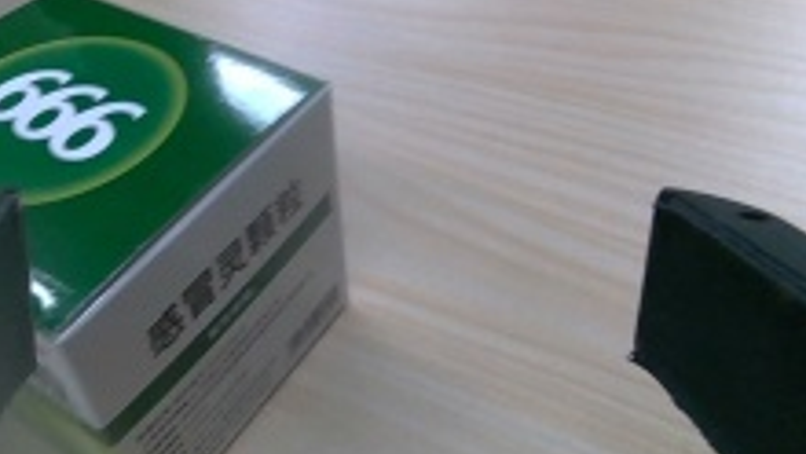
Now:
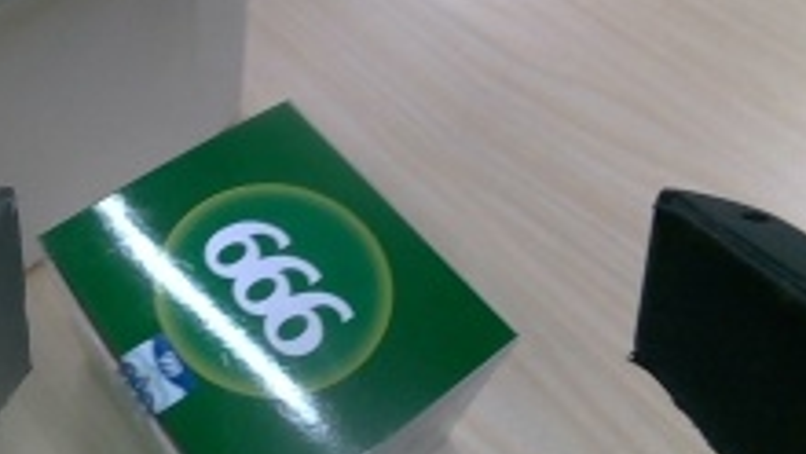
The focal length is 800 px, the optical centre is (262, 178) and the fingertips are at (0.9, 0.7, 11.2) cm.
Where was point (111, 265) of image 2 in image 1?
out of view
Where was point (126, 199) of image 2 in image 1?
out of view
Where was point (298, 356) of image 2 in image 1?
[87, 158]
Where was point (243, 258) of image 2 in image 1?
[23, 101]
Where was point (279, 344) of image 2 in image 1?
[65, 154]
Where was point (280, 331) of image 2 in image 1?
[66, 144]
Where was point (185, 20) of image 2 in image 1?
out of view
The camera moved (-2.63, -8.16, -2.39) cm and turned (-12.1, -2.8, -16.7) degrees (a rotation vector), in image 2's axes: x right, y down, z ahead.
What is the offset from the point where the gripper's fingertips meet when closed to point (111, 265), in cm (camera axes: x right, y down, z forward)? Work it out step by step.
Match in image 1: out of view, so can't triangulate
Estimated depth ≈ 18.3 cm
Right of the camera = (x - centre x) · depth / focal length = (111 - 262) · 18.3 / 800 = -3.5 cm
Down from the camera = (y - centre y) · depth / focal length = (265 - 178) · 18.3 / 800 = 2.0 cm
Offset = (right, down, depth) - fingertips = (-3.5, 2.0, 18.3) - (0.9, 0.7, 11.2) = (-4.4, 1.3, 7.1) cm
Between the fingers? no
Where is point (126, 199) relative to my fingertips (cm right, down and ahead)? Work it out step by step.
Match in image 1: out of view, so can't triangulate
Estimated depth ≈ 19.3 cm
Right of the camera = (x - centre x) · depth / focal length = (126 - 262) · 19.3 / 800 = -3.3 cm
Down from the camera = (y - centre y) · depth / focal length = (199 - 178) · 19.3 / 800 = 0.5 cm
Offset = (right, down, depth) - fingertips = (-3.3, 0.5, 19.3) - (0.9, 0.7, 11.2) = (-4.2, -0.2, 8.1) cm
Between the fingers? no
